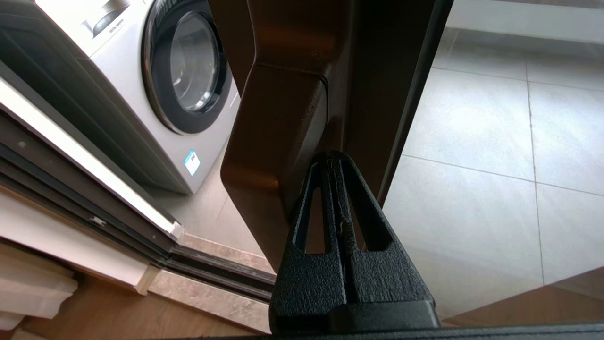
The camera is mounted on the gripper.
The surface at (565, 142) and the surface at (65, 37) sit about 1.76 m from each other.
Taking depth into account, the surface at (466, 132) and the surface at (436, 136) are 0.14 m apart.
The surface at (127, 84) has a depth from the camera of 0.79 m.
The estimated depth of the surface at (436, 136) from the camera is 1.35 m.
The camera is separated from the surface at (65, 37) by 0.64 m.
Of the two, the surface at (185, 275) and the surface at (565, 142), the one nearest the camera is the surface at (185, 275).
